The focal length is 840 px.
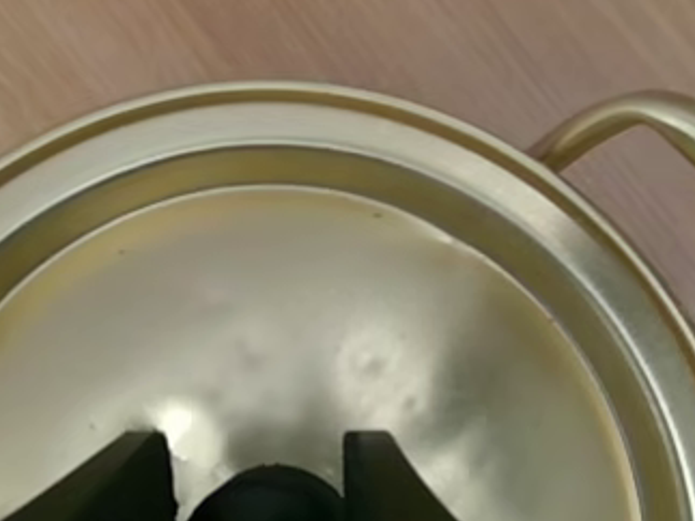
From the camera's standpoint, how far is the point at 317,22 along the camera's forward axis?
0.816ft

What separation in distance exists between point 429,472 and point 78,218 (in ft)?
0.26

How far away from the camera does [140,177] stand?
0.16 metres

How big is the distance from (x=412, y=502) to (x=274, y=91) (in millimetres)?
91

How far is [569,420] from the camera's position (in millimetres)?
155

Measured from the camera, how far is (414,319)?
0.16m

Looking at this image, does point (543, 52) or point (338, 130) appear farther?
point (543, 52)

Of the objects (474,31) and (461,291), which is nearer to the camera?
(461,291)

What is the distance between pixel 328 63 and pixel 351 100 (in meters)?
0.09

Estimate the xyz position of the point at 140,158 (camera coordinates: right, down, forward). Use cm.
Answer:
(-3.9, -1.9, 15.8)

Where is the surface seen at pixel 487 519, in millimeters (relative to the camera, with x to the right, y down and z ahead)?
(24, 45, 147)

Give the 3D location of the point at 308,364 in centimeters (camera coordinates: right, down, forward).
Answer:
(-0.7, 1.9, 15.5)

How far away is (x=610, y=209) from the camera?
23.7cm

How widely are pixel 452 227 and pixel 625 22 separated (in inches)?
5.01

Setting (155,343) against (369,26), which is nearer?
(155,343)

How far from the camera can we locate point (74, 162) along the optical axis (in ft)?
0.51

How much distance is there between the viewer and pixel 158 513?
0.12 m

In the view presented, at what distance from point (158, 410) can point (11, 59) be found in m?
0.14

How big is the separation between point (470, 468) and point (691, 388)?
0.04m

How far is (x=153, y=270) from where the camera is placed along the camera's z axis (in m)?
0.16

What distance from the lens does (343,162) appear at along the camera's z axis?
0.16m
